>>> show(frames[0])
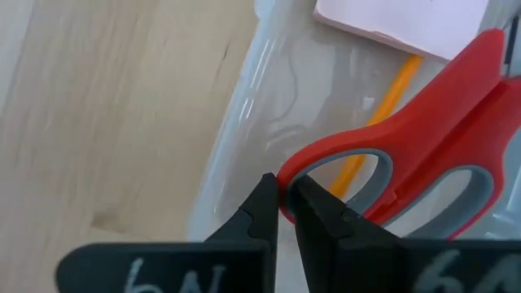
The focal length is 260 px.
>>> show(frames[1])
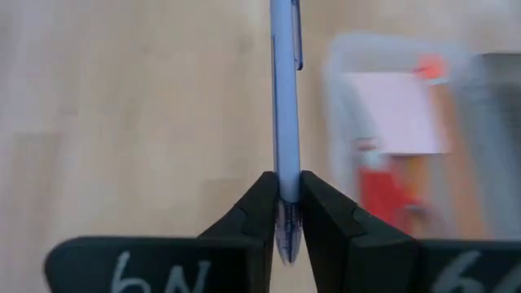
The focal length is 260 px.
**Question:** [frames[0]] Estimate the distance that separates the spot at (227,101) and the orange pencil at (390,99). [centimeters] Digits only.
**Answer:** 8.5

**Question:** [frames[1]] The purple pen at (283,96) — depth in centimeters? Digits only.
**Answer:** 10.2

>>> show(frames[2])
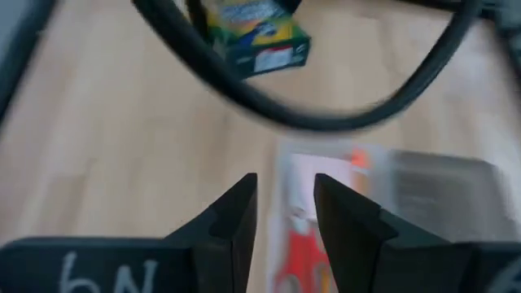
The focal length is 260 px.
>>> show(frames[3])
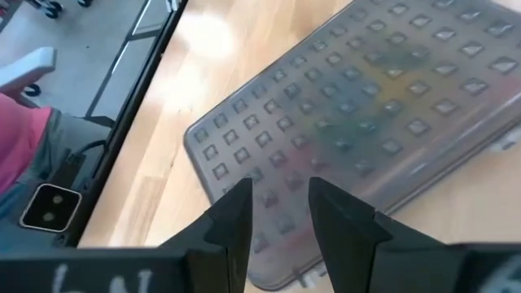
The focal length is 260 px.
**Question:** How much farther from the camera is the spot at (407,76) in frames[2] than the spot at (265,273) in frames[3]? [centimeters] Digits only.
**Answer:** 27.9

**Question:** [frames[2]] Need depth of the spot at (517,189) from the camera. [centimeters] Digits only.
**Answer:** 36.1

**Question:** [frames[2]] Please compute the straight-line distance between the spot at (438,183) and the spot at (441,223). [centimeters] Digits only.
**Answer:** 5.2

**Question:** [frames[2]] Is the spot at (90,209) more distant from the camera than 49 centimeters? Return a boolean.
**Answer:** false

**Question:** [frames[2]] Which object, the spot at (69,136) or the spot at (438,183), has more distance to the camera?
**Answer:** spot at (438,183)

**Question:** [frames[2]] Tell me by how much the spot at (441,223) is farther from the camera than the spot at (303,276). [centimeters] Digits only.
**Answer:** 4.9

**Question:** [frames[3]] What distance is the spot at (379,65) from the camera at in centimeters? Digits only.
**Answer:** 15.6

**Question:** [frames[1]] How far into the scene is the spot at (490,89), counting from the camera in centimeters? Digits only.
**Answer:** 25.8

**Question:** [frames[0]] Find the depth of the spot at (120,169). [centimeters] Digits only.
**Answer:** 12.1

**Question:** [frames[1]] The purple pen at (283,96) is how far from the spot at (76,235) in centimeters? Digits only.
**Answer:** 16.4

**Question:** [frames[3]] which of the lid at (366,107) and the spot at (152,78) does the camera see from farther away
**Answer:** spot at (152,78)

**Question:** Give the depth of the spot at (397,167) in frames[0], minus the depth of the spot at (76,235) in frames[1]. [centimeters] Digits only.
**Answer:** -7.8

